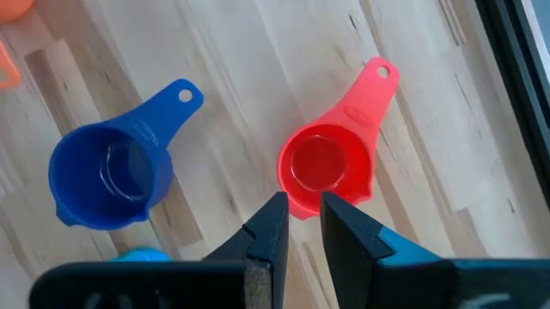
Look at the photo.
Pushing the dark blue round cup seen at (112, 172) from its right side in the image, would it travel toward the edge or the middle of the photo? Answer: the edge
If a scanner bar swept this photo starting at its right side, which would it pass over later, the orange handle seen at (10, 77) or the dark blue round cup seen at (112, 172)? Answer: the orange handle
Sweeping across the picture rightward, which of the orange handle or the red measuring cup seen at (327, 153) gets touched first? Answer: the orange handle
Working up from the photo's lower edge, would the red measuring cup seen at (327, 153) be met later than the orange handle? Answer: no
